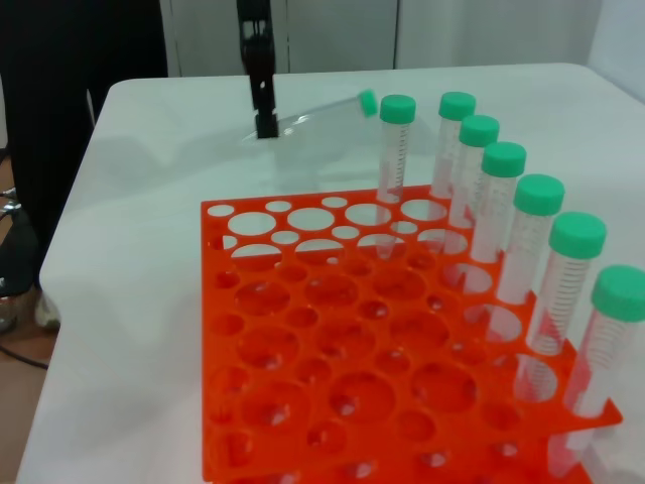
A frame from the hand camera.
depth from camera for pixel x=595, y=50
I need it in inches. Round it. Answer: 32 in.
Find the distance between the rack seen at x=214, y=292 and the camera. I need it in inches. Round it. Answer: 13 in.
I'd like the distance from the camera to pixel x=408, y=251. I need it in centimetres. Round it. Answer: 36 cm.
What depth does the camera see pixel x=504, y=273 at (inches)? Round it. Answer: 12 in.
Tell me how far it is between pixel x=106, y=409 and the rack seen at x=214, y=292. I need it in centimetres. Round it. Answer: 8 cm.
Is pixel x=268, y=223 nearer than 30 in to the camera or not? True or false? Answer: True.
